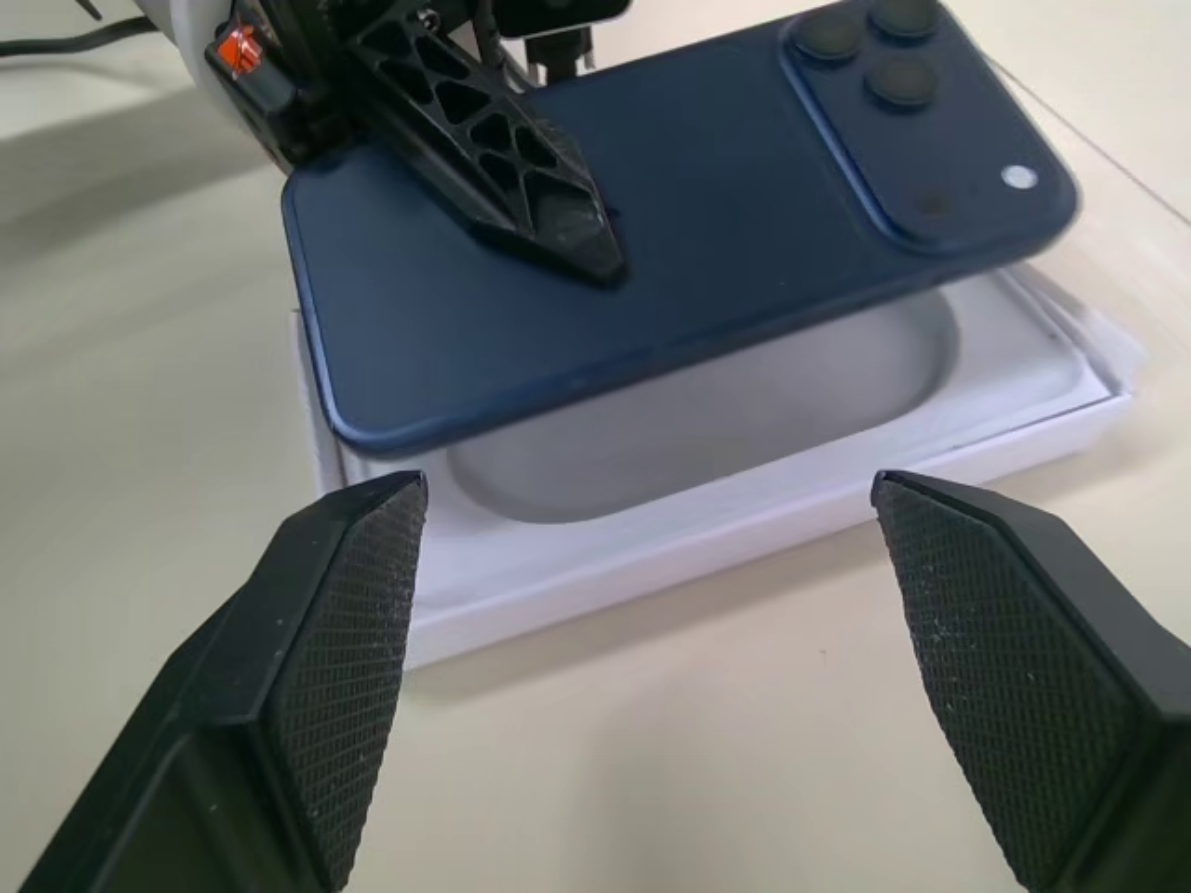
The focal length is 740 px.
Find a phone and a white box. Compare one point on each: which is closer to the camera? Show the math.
Phone: pixel (808, 168), depth: about 14.5 cm
White box: pixel (862, 389), depth: about 18.5 cm
Compare the depths: 14.5 < 18.5
Closer: phone
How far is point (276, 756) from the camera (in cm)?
5.8
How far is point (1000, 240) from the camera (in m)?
0.136
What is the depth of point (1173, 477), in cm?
17.3
